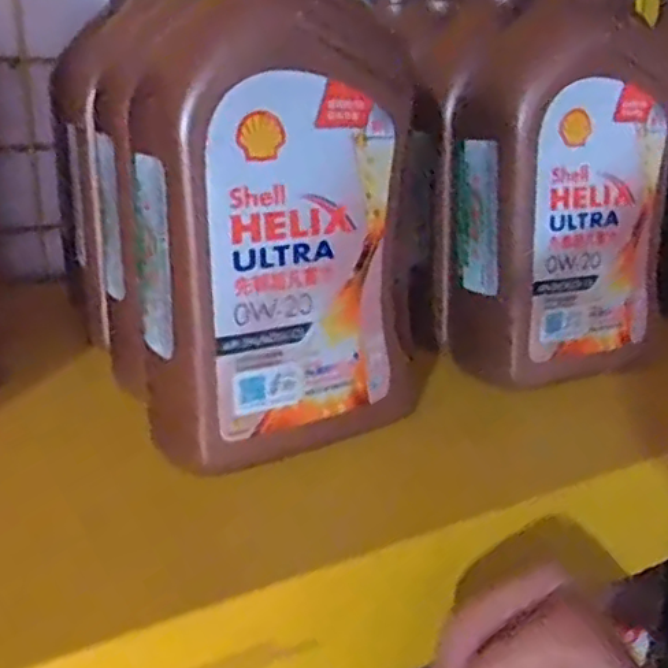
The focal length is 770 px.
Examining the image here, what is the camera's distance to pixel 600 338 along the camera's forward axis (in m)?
0.390

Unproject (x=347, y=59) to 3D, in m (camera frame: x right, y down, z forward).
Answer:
(0.005, -0.103, 0.280)

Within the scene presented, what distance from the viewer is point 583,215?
363 mm

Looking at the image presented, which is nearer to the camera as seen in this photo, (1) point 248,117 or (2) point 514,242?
(1) point 248,117

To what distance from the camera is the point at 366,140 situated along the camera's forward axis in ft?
0.981

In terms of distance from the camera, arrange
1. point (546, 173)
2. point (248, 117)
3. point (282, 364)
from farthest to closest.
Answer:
point (546, 173)
point (282, 364)
point (248, 117)

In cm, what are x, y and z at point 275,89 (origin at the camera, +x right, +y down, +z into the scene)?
(-2.1, -8.8, 27.3)

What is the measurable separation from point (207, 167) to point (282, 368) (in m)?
0.083

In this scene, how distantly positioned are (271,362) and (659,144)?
0.751 ft

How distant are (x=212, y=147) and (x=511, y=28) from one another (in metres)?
0.217

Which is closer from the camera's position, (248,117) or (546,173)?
(248,117)

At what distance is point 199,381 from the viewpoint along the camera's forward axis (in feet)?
0.953

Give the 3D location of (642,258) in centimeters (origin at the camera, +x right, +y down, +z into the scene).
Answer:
(16.2, -4.0, 39.2)

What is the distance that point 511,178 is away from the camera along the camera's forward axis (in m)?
0.355

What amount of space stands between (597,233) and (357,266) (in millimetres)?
137

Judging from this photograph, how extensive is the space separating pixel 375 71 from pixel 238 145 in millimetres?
64

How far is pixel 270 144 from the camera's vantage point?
0.906ft

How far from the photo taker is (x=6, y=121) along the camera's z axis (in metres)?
0.532

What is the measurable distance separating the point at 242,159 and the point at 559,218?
16.5cm

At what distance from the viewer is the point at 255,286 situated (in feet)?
0.943

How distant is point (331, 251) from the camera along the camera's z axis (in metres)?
0.301

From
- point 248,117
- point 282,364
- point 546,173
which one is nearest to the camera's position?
point 248,117

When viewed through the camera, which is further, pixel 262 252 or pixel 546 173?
pixel 546 173
